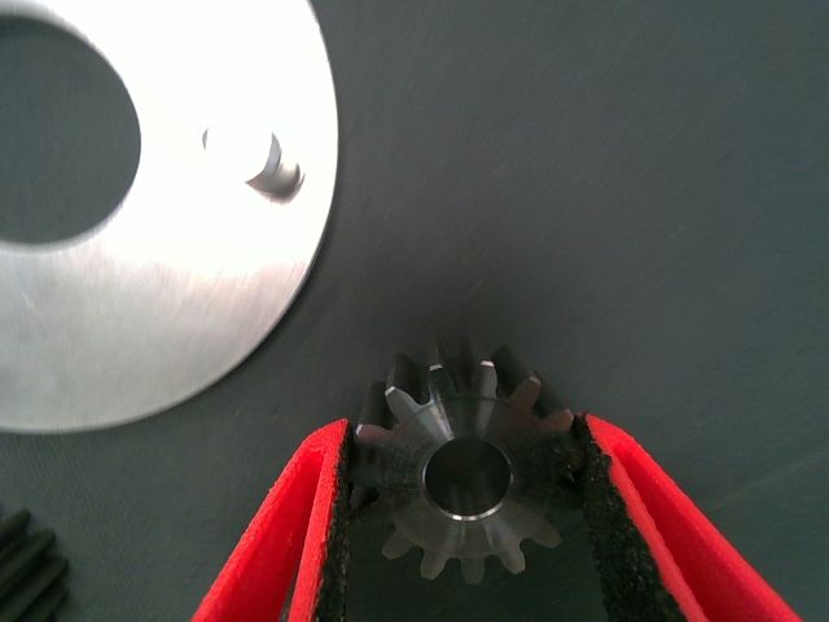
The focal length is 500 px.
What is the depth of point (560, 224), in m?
0.129
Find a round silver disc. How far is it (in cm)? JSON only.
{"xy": [124, 316], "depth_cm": 11.6}
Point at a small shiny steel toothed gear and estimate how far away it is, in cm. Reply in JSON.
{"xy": [468, 459], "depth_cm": 8.6}
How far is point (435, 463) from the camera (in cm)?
8.6
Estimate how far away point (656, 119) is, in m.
0.126
